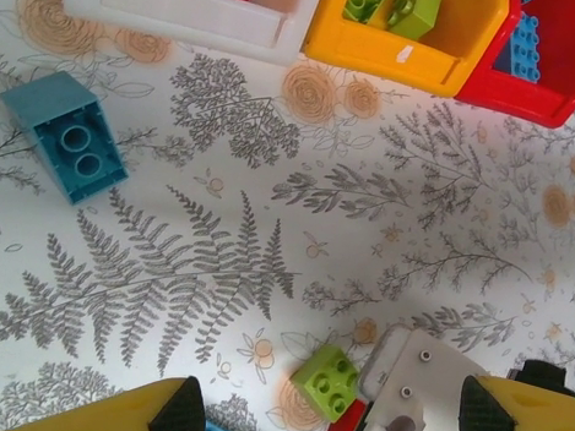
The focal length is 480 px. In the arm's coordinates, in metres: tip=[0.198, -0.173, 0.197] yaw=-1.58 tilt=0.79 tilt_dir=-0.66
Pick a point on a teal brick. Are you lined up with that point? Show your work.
Teal brick: at (64, 151)
Where the gripper would land, going straight down: (146, 337)
Gap right in the image ≈ -0.045 m
Gap up in the image ≈ 0.090 m
Image right, in the arm's axes = (cos(yaw), sin(yaw)) = (cos(-1.58), sin(-1.58)) = (-0.009, -1.000)
Image up, in the arm's axes = (-sin(yaw), cos(yaw)) = (1.000, -0.009)
Move = gap right × image right + gap up × image up = -0.045 × (-0.009, -1.000) + 0.090 × (1.000, -0.009) = (0.090, 0.044) m
New position = tip + move = (0.198, -0.173) + (0.090, 0.044) = (0.288, -0.129) m
Distance to move = √(0.090² + 0.044²) = 0.100 m
Lined up (within 0.02 m)? 0.100 ≥ 0.02, so no
